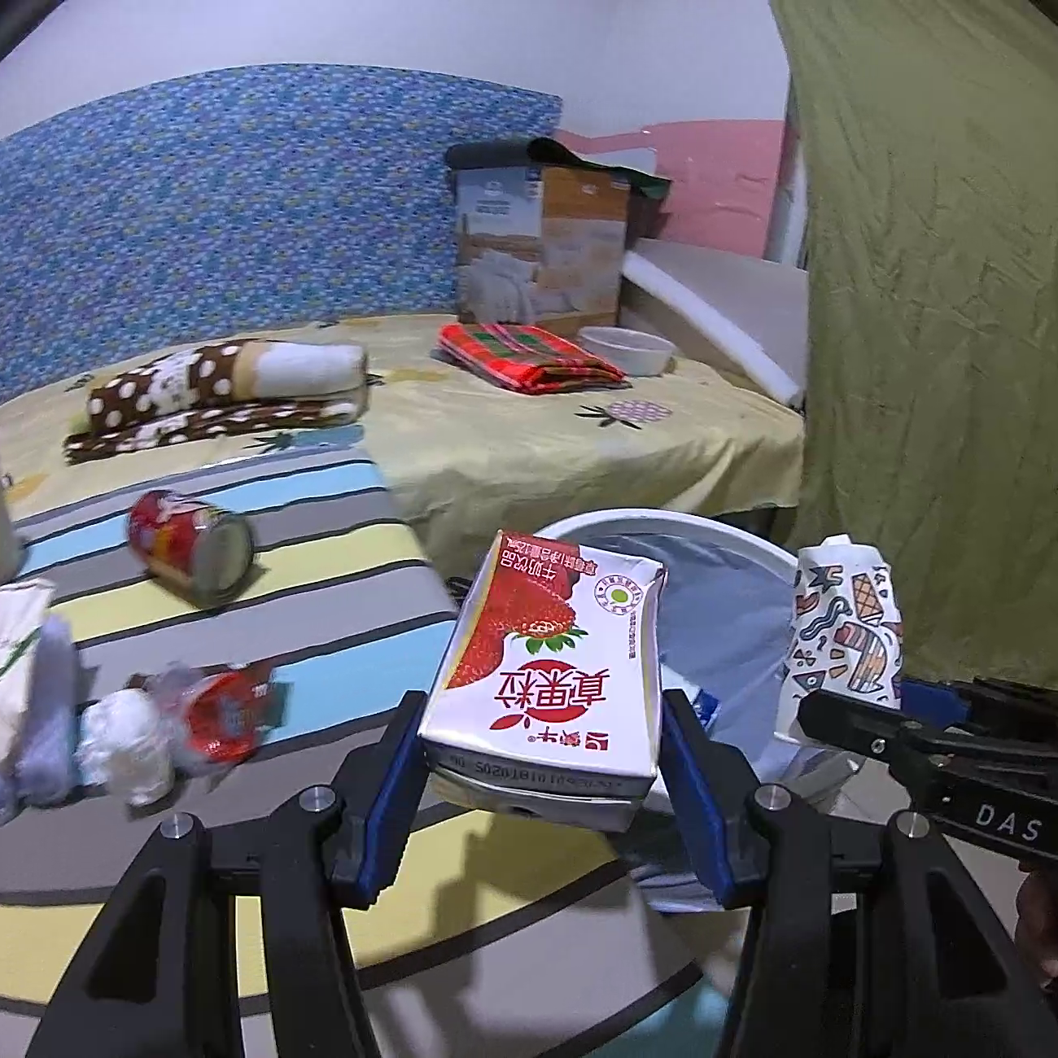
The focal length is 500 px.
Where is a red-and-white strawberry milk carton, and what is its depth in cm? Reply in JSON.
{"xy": [541, 718], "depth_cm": 10.1}
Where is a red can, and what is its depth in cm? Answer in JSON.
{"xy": [188, 541], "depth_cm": 21.4}
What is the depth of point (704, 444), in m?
0.776
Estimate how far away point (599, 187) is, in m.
0.960
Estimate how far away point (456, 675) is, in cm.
10.7
